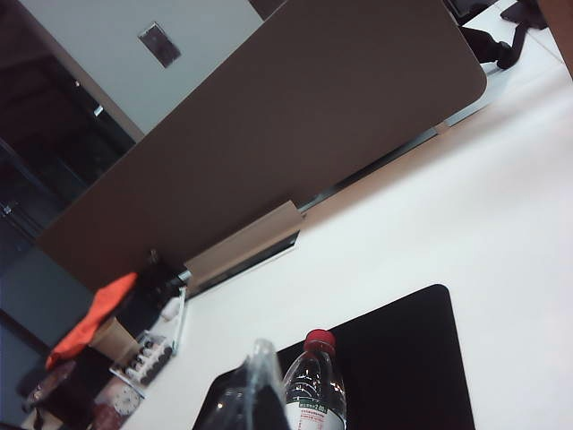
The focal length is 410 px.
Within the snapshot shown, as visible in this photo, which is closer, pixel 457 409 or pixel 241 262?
pixel 457 409

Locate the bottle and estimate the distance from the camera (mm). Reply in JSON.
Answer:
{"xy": [314, 390], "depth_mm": 352}

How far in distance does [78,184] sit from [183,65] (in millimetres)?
2313

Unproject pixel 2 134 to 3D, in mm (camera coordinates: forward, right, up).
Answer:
(3757, -2666, 726)

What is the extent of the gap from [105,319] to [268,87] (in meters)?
0.633

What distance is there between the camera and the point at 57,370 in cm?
77.4

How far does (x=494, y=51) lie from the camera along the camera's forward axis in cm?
77.5

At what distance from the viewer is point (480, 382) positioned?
32.2 centimetres

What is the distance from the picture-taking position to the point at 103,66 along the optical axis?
218.8 cm

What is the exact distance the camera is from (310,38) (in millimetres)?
684

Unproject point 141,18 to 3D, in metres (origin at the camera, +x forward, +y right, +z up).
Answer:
(2.190, -0.806, 1.045)

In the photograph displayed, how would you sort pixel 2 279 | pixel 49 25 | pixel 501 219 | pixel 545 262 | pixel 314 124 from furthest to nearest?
pixel 2 279 → pixel 49 25 → pixel 314 124 → pixel 501 219 → pixel 545 262

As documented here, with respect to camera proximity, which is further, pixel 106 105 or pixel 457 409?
pixel 106 105

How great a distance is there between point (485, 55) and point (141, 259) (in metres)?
0.943

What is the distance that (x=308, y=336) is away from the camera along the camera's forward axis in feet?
1.402

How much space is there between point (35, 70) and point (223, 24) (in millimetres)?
2419

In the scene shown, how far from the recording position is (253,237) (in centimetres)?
92.3

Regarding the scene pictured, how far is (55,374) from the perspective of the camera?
75.8cm
